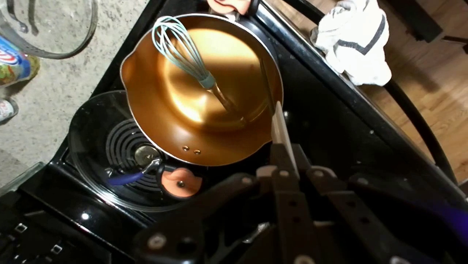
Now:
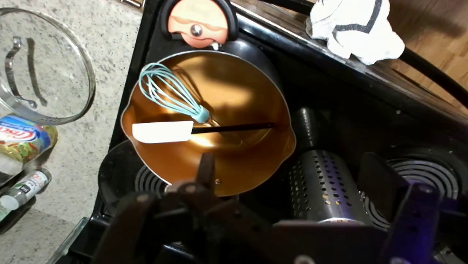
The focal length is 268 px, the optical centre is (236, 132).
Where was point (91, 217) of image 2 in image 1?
[50, 162]
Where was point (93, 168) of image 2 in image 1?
[66, 113]
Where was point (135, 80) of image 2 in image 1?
[139, 35]
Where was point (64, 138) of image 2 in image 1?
[45, 74]
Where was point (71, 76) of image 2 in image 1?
[72, 13]
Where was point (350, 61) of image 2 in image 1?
[342, 76]
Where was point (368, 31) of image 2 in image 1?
[364, 53]
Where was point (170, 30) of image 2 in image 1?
out of view
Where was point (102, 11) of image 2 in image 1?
out of view
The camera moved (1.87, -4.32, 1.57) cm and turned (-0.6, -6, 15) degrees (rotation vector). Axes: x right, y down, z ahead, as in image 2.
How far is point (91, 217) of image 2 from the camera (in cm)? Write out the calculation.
Match in image 1: (50, 162)
Lens distortion: small
Corrected for the turn = (50, 162) rotated by (0.6, 6, -15) degrees = (101, 198)
Disparity in y = 198 − 217 = -19 px
Pixels from centre = 198 − 132 = 66 px
Depth = (focal length × move down − pixels from centre × move ahead) / disparity = (268 × (-4.32) − 66 × 1.57) / (-19) = (-1157.76 − 103.62) / (-19) = -1261.38 / (-19) = 66.4 cm
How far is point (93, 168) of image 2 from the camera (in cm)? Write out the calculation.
Match in image 1: (66, 113)
Lens distortion: small
Corrected for the turn = (66, 113) rotated by (0.6, 6, -15) degrees = (103, 150)
Disparity in y = 150 − 168 = -18 px
Pixels from centre = 150 − 132 = 18 px
Depth = (focal length × move down − pixels from centre × move ahead) / disparity = (268 × (-4.32) − 18 × 1.57) / (-18) = (-1157.76 − 28.26) / (-18) = -1186.02 / (-18) = 65.9 cm
